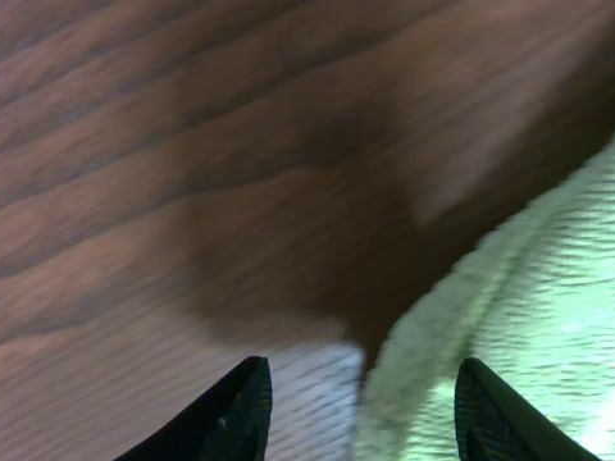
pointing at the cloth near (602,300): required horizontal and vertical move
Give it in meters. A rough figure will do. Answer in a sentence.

The sideways and vertical offset from the gripper's axis to the cloth near (602,300) is 0.06 m right and 0.02 m up.

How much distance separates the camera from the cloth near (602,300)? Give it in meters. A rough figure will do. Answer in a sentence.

The cloth near (602,300) is at a depth of 0.09 m.

